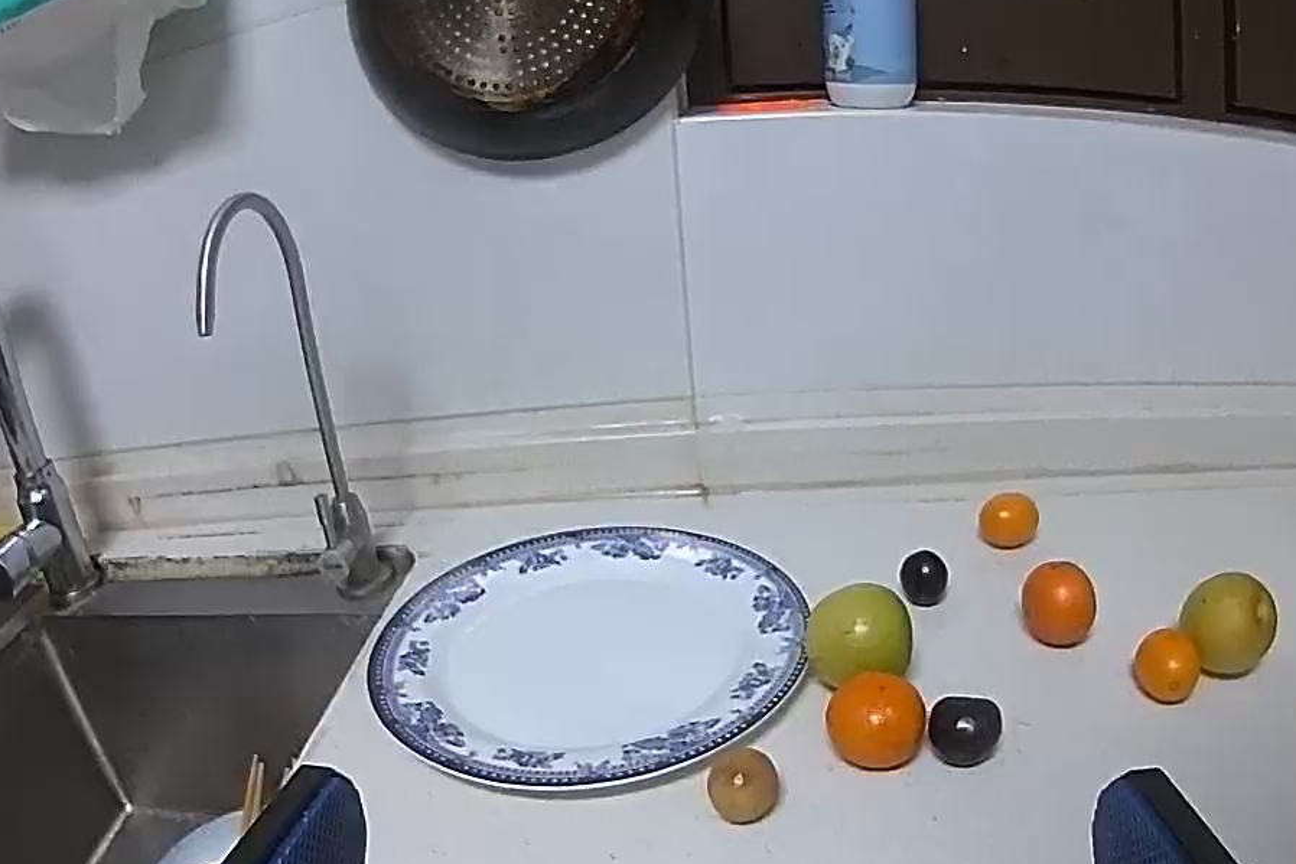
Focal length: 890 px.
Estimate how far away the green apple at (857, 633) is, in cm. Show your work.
Physical span ≈ 4.7 cm
Edge pixels: (806, 644), (911, 623)
Span in pixels = sqrt((911 - 806)^2 + (644 - 623)^2) = 107 px
Distance = focal length * physical span / span in pixels = 890 * 4.7 / 107 = 39.1 cm
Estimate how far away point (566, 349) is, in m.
0.57
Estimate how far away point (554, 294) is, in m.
0.56
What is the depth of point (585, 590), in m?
0.48
